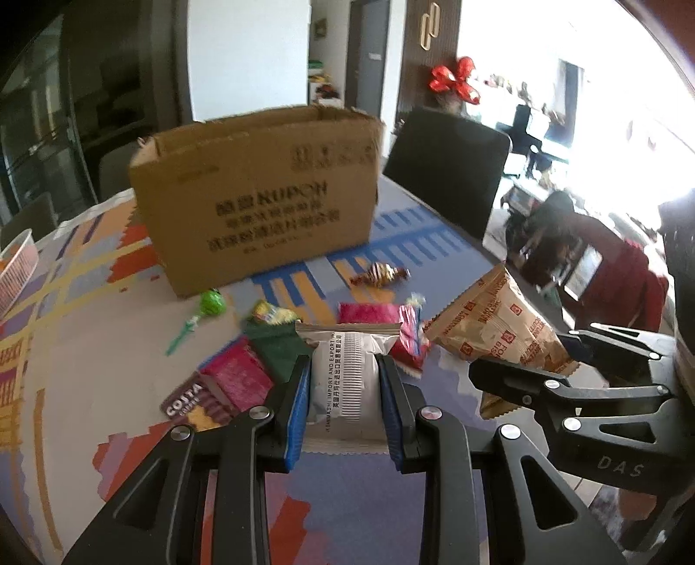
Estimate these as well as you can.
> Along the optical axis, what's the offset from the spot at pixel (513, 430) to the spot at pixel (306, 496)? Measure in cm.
It's 7.4 cm deeper.
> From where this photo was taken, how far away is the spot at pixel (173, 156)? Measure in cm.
Roughly 14.9 cm from the viewpoint.
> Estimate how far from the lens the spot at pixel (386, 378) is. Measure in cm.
Roughly 10.4 cm from the viewpoint.
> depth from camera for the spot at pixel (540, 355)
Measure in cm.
That's 11.3 cm.
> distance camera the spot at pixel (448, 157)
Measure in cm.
It's roughly 65.2 cm from the lens.
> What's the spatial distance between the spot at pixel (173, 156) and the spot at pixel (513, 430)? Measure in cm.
24.8 cm or so.
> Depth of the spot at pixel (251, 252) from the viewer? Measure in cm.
The depth is 25.0 cm.
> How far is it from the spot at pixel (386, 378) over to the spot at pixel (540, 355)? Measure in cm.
Looks like 8.9 cm.
